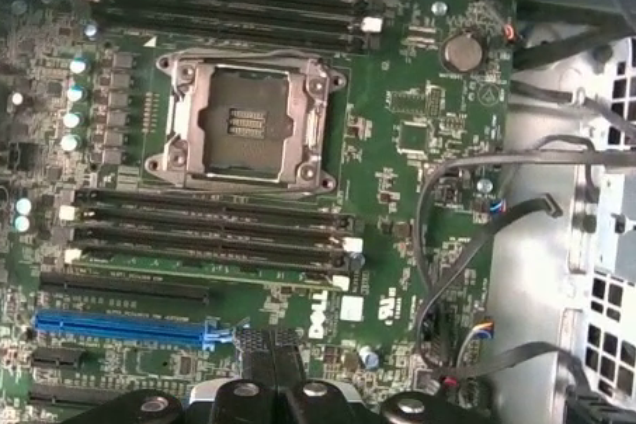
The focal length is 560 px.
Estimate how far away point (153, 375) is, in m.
0.302
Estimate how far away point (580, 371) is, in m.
0.310
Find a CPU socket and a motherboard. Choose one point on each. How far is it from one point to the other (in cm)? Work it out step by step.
CPU socket: at (247, 114), depth ≈ 30.1 cm
Motherboard: at (216, 128), depth ≈ 30.0 cm
Offset across the image ≈ 1.8 cm
Depth offset = 30.1 - 30.0 = 0.1 cm
Straight-line distance = √(offset across the image² + depth offset²) = √(1.8² + 0.1²) = 1.8 cm
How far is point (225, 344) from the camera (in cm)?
30.3
